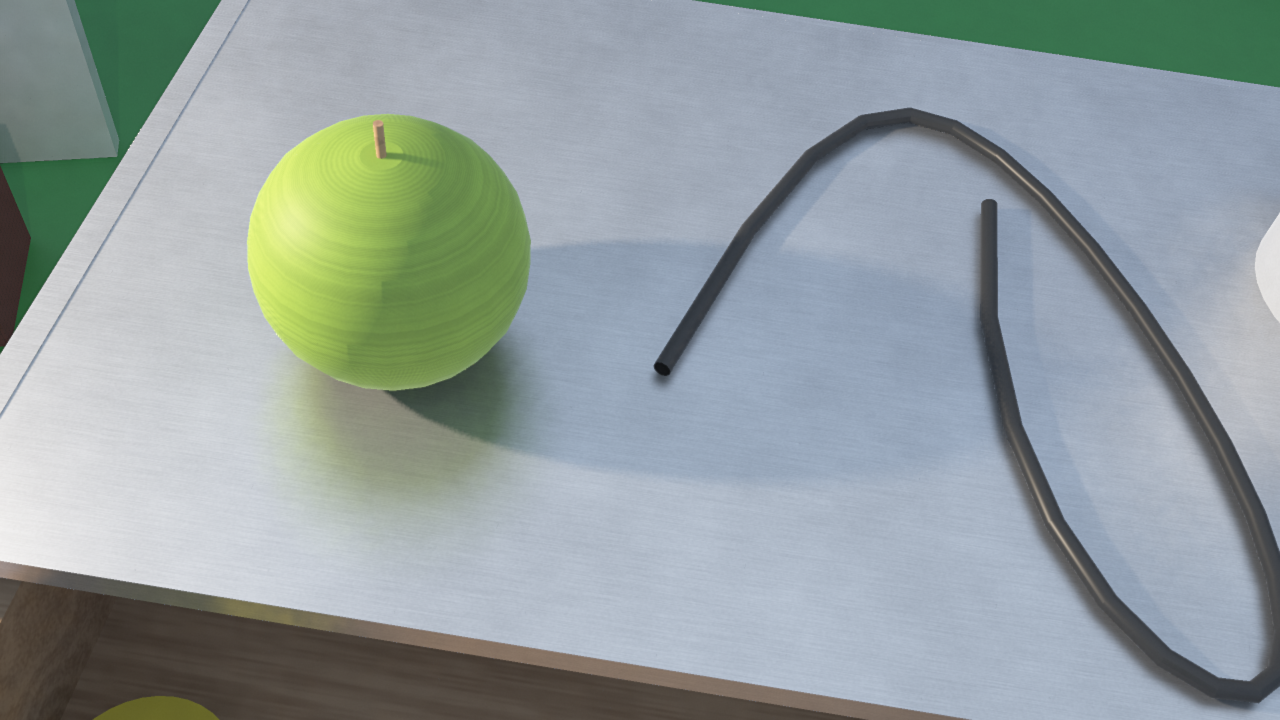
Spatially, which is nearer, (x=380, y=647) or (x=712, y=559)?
(x=712, y=559)

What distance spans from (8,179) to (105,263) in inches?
76.49

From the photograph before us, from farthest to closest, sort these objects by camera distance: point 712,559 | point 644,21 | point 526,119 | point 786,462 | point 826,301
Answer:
point 644,21
point 526,119
point 826,301
point 786,462
point 712,559

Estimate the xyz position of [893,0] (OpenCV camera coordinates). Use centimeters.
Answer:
(54.0, -76.6, 261.1)

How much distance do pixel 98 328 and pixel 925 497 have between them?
9.40 inches

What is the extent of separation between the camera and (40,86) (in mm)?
1982

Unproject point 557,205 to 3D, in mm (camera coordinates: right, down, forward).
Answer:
(-27, -50, 398)

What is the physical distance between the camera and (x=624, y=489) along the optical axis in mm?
330

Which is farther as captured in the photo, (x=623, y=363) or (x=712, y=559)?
(x=623, y=363)

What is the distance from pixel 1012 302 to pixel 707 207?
0.334 ft

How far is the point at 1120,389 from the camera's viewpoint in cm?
36.7

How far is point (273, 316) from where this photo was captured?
1.028 feet

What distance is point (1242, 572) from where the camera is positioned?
1.079ft

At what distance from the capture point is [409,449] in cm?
33.3

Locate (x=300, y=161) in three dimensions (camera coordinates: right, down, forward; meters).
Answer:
(-0.086, -0.050, 0.309)

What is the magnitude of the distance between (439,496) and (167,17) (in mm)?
2336

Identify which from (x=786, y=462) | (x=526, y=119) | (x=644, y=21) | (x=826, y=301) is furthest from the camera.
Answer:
(x=644, y=21)

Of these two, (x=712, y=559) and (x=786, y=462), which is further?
(x=786, y=462)

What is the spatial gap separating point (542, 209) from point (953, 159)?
0.481ft

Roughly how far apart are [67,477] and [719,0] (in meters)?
2.40

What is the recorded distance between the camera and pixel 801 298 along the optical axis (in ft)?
1.25

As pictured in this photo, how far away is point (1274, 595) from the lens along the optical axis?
320 mm

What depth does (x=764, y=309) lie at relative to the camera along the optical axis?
0.38m
